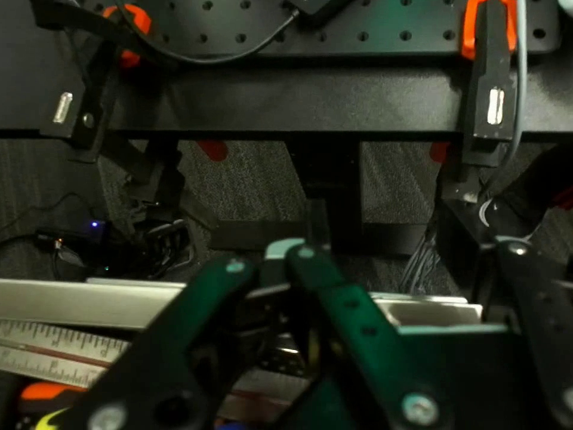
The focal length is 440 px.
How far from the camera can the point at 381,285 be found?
113.1 centimetres

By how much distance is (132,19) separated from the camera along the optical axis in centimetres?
34.3

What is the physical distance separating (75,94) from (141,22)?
8.1cm

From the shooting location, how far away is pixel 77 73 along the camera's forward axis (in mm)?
331

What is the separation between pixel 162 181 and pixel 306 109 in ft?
0.492

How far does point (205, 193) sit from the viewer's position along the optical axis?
4.357ft

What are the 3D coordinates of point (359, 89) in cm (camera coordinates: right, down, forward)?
(5.7, -9.9, 34.1)

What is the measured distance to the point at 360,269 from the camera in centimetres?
115.9

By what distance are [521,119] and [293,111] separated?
167 mm

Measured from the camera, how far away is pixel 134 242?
51.32 inches

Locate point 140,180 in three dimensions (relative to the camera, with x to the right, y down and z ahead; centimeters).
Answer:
(-12.4, -2.9, 38.9)

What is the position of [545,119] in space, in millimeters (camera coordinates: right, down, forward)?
(185, -69, 299)

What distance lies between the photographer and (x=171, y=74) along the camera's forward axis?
382mm

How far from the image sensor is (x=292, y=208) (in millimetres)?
1258

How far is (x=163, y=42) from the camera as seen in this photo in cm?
36.5
